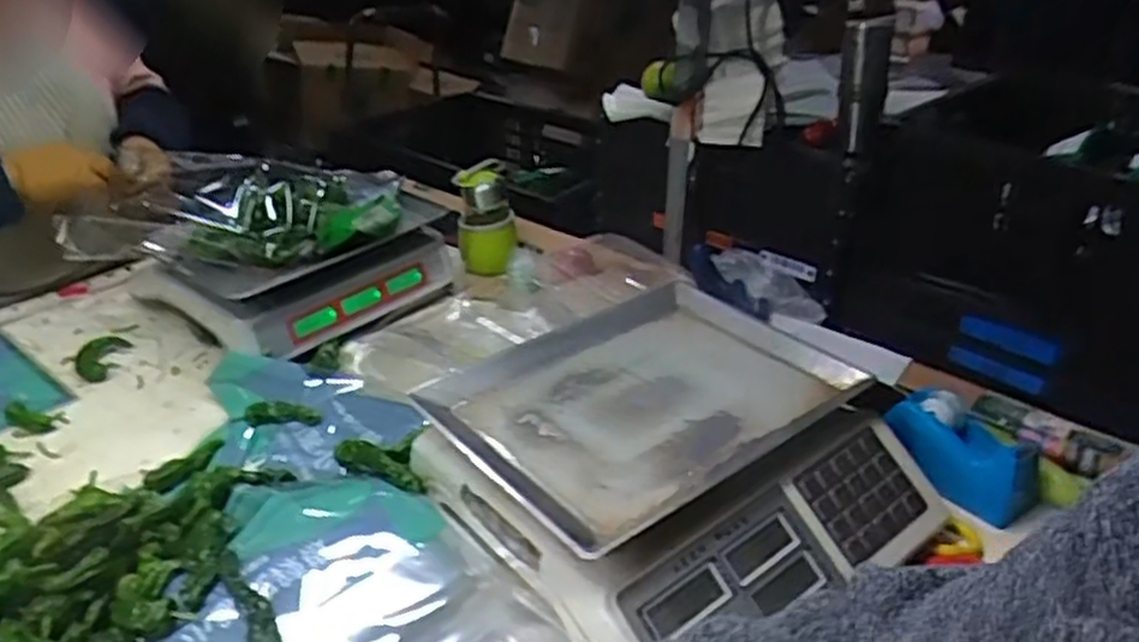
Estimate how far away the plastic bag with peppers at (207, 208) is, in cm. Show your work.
Endpoints: (54, 217), (393, 227)
True size ≈ 42.5 cm
Size in the image = √((393 − 54)² + (227 − 217)²) = 339 px
Focal length ≈ 830 px
Depth = focal length × true size ÷ size in the image = 830 × 42.5 ÷ 339 = 104.1 cm
